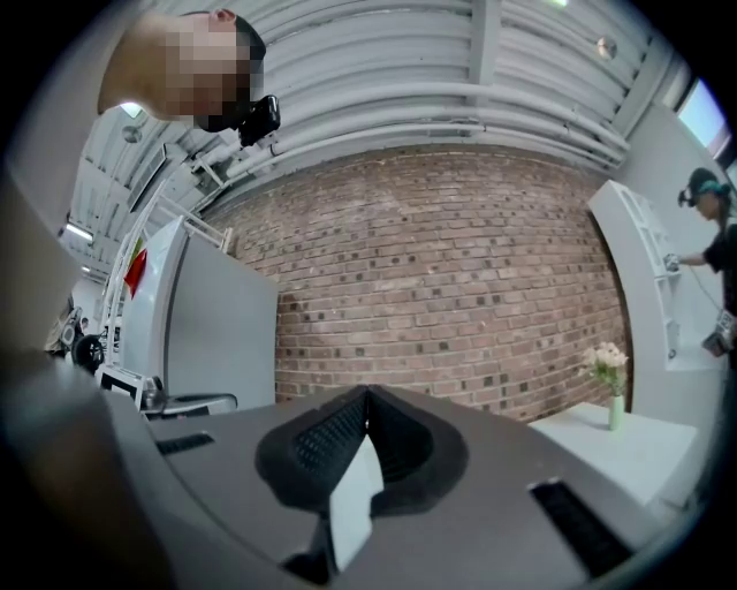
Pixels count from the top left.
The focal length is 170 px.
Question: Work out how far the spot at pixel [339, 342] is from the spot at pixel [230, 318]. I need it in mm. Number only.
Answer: 460

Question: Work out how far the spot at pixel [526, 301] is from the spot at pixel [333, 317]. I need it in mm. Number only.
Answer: 937

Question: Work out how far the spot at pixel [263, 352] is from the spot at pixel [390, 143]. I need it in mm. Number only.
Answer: 1630

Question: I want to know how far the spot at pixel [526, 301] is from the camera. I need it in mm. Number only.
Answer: 661

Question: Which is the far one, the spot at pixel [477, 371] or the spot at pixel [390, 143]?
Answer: spot at pixel [390, 143]

